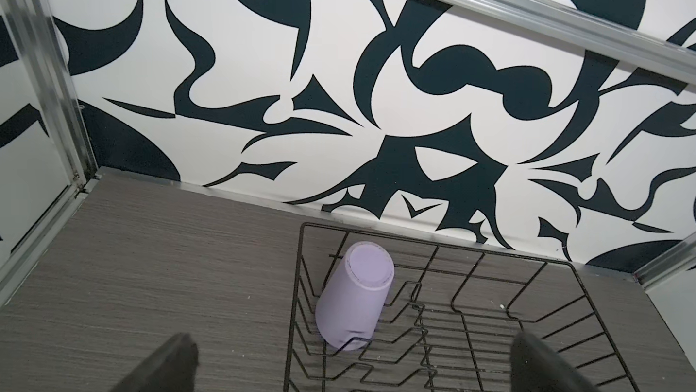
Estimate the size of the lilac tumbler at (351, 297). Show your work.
Real span ≈ 14.2 cm
Endpoints: (334, 347), (372, 242)
Span in the image = √((372 - 334)² + (347 - 242)²) = 112 px
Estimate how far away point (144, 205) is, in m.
0.513
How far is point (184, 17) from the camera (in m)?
0.412
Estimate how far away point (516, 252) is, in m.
0.723
